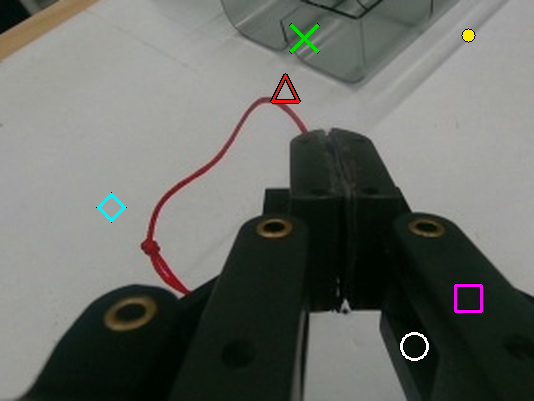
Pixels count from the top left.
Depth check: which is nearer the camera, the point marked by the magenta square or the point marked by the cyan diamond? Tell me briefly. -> I'd say the point marked by the magenta square.
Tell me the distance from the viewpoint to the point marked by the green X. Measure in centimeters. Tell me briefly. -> That's 22.9 centimetres.
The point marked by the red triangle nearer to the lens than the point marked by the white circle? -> No
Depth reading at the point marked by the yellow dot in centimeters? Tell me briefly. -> The camera is 22.5 centimetres from the point marked by the yellow dot.
